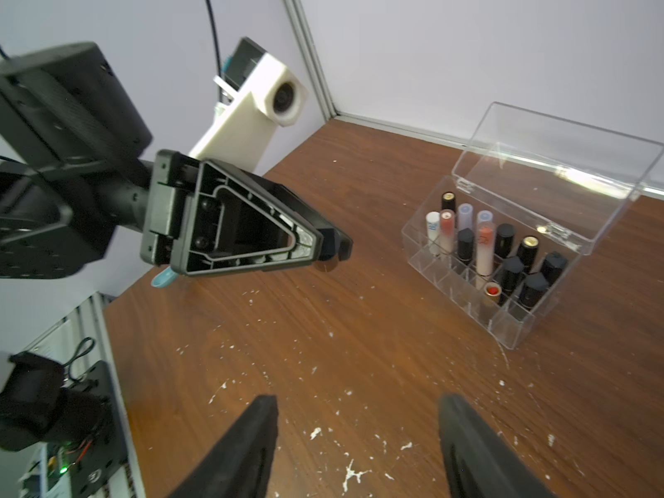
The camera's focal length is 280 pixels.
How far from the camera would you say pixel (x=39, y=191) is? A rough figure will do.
Somewhere near 208 millimetres.
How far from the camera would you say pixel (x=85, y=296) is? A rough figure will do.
Somewhere near 654 millimetres.
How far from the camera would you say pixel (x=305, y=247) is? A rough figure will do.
Somewhere near 163 millimetres.
